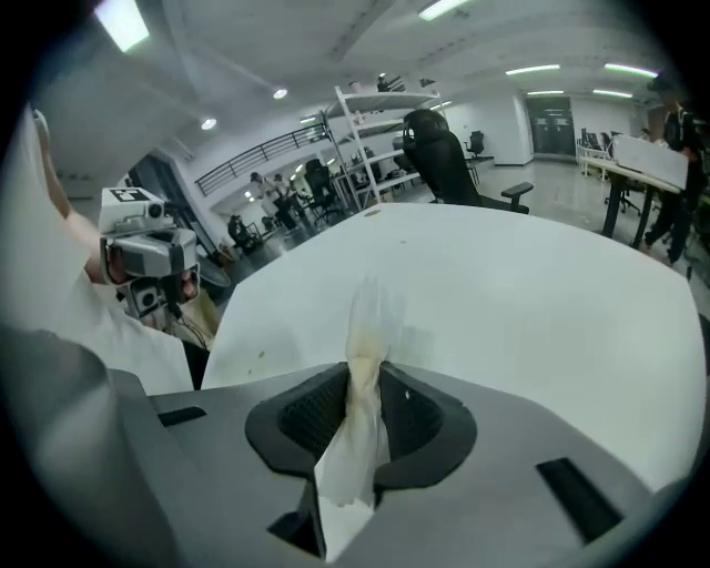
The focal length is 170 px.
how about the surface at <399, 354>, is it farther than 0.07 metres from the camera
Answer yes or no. Yes.
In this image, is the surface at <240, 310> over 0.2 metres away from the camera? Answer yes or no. Yes.
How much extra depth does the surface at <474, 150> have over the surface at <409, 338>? 3.932 metres.
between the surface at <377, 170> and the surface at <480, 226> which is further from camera The surface at <377, 170>.
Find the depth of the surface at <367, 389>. 0.101 metres.
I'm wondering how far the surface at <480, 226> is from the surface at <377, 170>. 3.185 metres.
